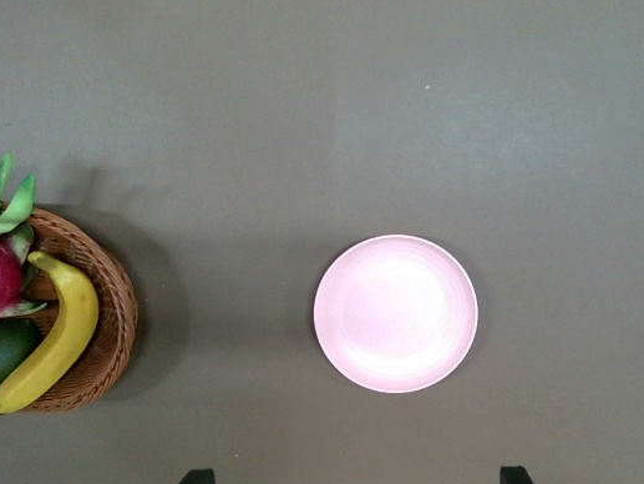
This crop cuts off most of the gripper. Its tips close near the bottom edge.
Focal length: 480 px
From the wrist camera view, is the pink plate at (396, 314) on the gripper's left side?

no

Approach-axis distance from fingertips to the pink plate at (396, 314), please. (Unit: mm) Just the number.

426

